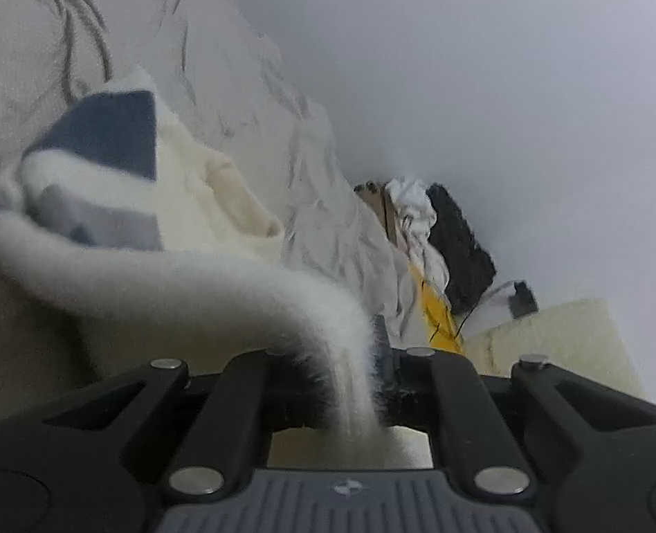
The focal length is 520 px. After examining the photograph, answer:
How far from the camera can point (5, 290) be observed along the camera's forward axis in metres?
0.335

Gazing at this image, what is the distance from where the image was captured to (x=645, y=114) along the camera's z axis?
1.493 meters

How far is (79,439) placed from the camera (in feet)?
0.227

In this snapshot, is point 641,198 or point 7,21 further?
point 641,198

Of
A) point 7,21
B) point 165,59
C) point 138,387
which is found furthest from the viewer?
point 165,59

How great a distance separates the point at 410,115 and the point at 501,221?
1.771 feet

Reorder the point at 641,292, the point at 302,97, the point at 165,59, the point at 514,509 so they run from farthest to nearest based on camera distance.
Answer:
the point at 641,292 > the point at 302,97 > the point at 165,59 > the point at 514,509

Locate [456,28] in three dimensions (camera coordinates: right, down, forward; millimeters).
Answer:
(385, -710, 1417)

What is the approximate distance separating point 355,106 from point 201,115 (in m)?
0.970

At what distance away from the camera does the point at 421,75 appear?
1521mm

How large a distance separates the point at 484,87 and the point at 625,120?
1.732 feet

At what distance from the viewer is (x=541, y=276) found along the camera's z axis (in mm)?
1669

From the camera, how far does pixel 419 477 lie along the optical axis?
0.214 ft

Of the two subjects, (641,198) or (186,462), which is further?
(641,198)

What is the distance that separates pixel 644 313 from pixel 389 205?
868mm

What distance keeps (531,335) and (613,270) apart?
38.5 centimetres

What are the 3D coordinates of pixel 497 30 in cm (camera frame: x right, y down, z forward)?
(51.6, -70.8, 140.6)

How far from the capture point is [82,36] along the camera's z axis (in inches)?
19.53

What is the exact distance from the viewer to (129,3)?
621mm

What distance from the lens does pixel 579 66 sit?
1.436 m

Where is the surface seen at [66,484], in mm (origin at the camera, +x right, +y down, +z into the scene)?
(-35, 30, 59)

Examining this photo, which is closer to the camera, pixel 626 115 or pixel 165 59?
pixel 165 59

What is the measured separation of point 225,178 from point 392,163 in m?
1.157
